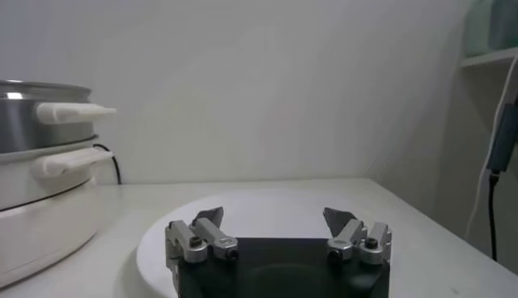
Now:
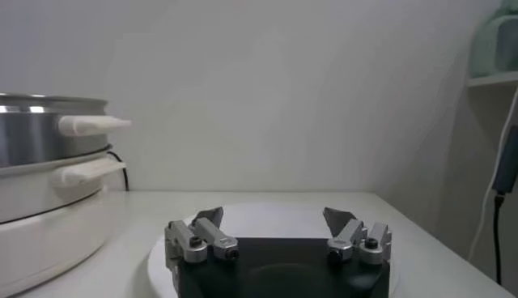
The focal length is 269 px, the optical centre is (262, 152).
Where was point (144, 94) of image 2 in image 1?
[132, 85]
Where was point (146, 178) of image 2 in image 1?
[138, 171]
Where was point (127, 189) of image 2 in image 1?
[119, 183]
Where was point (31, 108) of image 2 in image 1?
[8, 95]
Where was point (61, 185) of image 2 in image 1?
[42, 174]
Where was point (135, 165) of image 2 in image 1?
[127, 158]
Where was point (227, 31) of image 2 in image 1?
[214, 16]
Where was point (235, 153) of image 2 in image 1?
[227, 142]
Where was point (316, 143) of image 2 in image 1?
[310, 130]
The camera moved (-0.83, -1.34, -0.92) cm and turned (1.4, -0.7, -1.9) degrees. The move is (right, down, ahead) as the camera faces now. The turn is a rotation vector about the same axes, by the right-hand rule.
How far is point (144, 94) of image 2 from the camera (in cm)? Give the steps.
In image 1: (132, 85)
Lens distortion: small
Corrected for the turn = (132, 85) rotated by (-1.4, 0.7, 1.9) degrees = (139, 88)
Parallax in y = 88 - 94 = -6 px, too small to triangulate
Estimated depth: about 64.9 cm
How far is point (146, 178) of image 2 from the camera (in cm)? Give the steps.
In image 1: (138, 171)
Lens distortion: small
Corrected for the turn = (138, 171) rotated by (-1.4, 0.7, 1.9) degrees = (141, 173)
Parallax in x = 141 - 146 = -5 px, too small to triangulate
Estimated depth: about 68.3 cm
